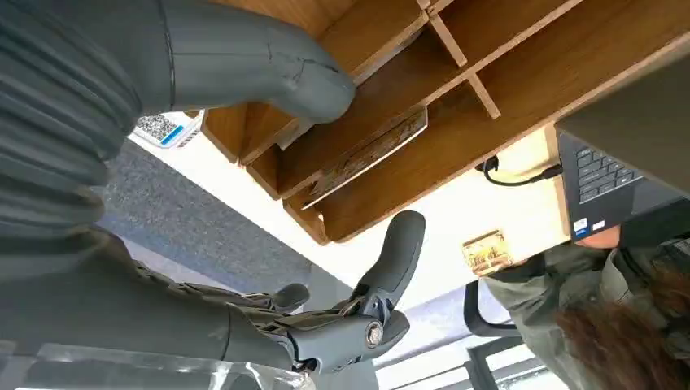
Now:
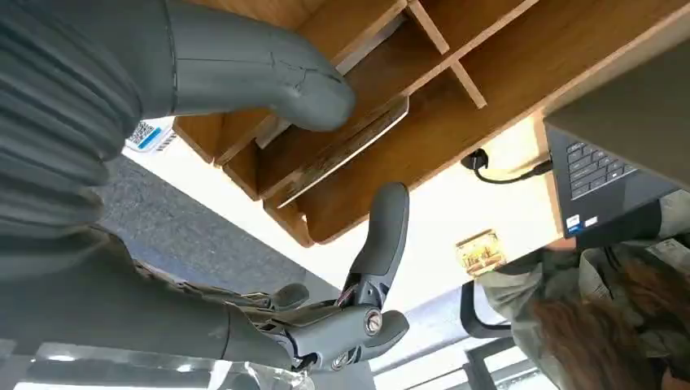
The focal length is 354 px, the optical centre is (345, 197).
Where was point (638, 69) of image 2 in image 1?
[651, 77]
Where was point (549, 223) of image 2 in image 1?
[556, 226]
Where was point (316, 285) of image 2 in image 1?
[323, 281]
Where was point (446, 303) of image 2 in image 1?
[449, 301]
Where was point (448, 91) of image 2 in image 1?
[464, 101]
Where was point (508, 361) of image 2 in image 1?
[510, 360]
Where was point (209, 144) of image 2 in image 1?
[234, 145]
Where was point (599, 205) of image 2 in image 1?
[607, 210]
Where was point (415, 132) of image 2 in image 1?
[430, 138]
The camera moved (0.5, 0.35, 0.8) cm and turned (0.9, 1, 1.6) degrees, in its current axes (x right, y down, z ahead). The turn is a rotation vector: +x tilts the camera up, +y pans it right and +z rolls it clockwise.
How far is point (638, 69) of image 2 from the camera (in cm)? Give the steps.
Same point in image 1: (651, 77)
Lens distortion: small
Corrected for the turn = (651, 77) rotated by (-0.9, -1, -1.6) degrees = (635, 77)
Parallax in y = 77 - 69 = 8 px, too small to triangulate
Depth by eye ≈ 27.4 cm
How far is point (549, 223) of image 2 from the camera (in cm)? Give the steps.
Same point in image 1: (556, 226)
Lens distortion: small
Corrected for the turn = (556, 226) rotated by (-0.9, -1, -1.6) degrees = (549, 226)
Parallax in y = 226 - 223 = 3 px, too small to triangulate
Depth by eye ≈ 45.2 cm
